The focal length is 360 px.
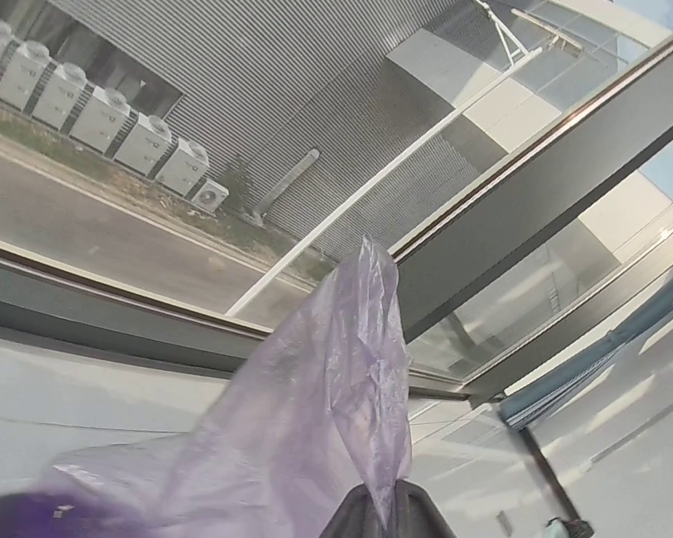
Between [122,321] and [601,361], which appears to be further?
[601,361]

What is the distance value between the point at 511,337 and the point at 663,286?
150.8 centimetres

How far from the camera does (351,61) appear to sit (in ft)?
1.44

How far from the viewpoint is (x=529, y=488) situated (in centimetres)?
175.5

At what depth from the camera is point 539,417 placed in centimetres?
238.7

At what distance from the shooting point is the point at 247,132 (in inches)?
18.21

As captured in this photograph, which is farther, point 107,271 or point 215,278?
point 215,278

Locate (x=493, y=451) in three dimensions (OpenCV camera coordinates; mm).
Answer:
(847, 994, 1681)

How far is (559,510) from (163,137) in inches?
120.39

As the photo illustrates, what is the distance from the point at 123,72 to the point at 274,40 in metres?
0.17

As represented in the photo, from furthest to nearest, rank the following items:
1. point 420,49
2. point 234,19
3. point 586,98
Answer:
point 586,98 > point 420,49 > point 234,19

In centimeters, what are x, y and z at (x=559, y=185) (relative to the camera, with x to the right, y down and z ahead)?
(41.5, -16.6, 59.6)

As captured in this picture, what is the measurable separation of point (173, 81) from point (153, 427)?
1.590 ft

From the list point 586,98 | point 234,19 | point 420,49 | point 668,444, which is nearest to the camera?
point 234,19

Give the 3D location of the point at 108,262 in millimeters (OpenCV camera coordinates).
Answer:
(-352, -16, 510)

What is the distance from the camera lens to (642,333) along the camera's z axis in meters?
2.15

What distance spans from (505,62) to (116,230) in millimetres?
645

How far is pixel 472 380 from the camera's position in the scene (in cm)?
190.5

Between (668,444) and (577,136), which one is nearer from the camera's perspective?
(577,136)

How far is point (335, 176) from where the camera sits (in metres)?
0.57

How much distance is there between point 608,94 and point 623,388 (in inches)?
101.46

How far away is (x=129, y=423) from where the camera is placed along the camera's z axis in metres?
0.47

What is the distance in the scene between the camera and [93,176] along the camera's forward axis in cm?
41.4
